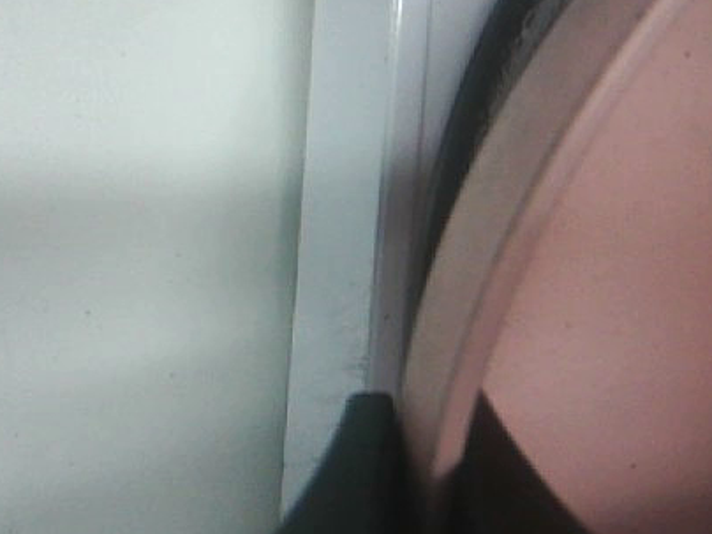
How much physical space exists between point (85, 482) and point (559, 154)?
0.440 feet

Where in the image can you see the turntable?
(541,64)

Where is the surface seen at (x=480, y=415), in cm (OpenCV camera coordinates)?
(1.5, 1.8, 10.8)

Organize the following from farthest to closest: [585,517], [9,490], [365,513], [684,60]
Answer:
[9,490], [585,517], [684,60], [365,513]

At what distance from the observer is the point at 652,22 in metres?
0.080

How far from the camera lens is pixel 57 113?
168mm

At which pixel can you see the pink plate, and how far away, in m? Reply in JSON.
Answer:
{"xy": [663, 277], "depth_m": 0.127}

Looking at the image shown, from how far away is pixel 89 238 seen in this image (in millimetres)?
176

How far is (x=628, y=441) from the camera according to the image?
13.3cm

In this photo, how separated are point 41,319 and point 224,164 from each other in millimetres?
48

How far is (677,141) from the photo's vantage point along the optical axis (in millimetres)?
116

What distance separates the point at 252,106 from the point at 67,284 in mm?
53

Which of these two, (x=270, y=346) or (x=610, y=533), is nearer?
(x=610, y=533)

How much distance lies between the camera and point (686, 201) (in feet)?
0.402

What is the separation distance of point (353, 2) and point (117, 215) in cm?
6.3

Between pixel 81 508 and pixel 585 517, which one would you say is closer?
pixel 585 517

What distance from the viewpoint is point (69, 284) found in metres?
0.175

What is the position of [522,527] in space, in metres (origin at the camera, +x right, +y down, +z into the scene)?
(0.015, 0.024, 0.082)

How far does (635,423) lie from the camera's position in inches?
5.21
